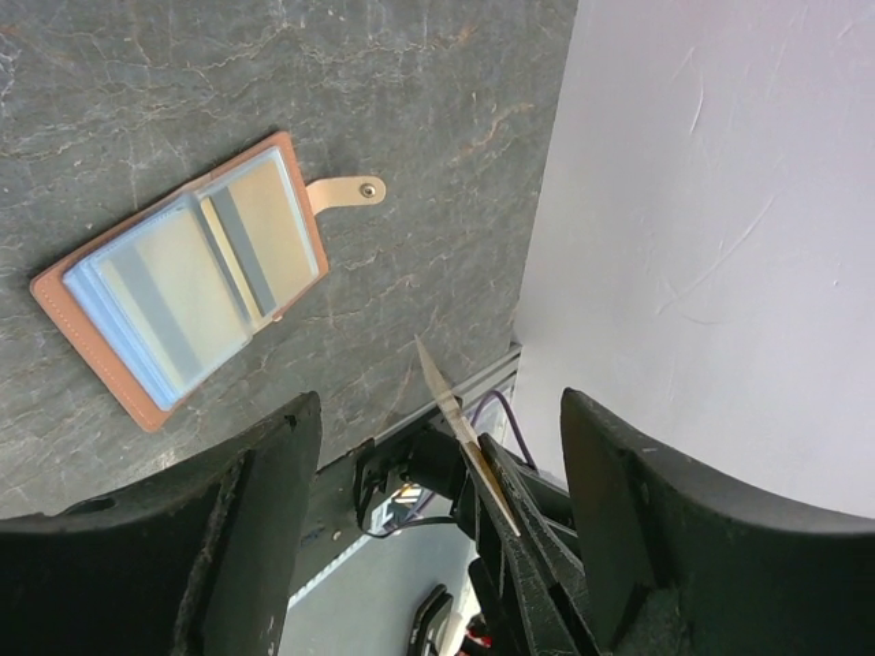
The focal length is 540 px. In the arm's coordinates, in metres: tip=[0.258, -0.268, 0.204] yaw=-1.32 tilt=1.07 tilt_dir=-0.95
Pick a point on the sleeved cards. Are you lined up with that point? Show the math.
Sleeved cards: at (252, 226)
Spot straight below the gripper: (67, 263)
Gap right in the picture ~ 0.098 m
Gap up in the picture ~ -0.013 m (measured parallel to the ground, though from here the point appears above the landing spot)
Picture right, in the arm's axes = (cos(yaw), sin(yaw)) = (cos(-1.32), sin(-1.32)) = (0.248, -0.969)
Picture up, in the arm's axes = (-sin(yaw), cos(yaw)) = (0.969, 0.248)
Move = gap right * picture right + gap up * picture up = 0.098 * (0.248, -0.969) + (-0.013) * (0.969, 0.248) = (0.012, -0.098) m
New position = tip + move = (0.258, -0.268) + (0.012, -0.098) = (0.270, -0.366) m
Distance to move = sqrt(0.012**2 + (-0.098)**2) = 0.099 m
Lined up (within 0.02 m)? 0.099 >= 0.02, so no
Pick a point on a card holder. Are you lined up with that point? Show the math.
Card holder: at (178, 295)
Spot straight below the gripper: (67, 263)
Gap right in the picture ~ 0.043 m
Gap up in the picture ~ -0.034 m
Picture right, in the arm's axes = (cos(yaw), sin(yaw)) = (cos(-1.32), sin(-1.32)) = (0.248, -0.969)
Picture up, in the arm's axes = (-sin(yaw), cos(yaw)) = (0.969, 0.248)
Move = gap right * picture right + gap up * picture up = 0.043 * (0.248, -0.969) + (-0.034) * (0.969, 0.248) = (-0.022, -0.050) m
New position = tip + move = (0.258, -0.268) + (-0.022, -0.050) = (0.236, -0.318) m
Distance to move = sqrt((-0.022)**2 + (-0.050)**2) = 0.055 m
Lined up (within 0.02 m)? 0.055 >= 0.02, so no
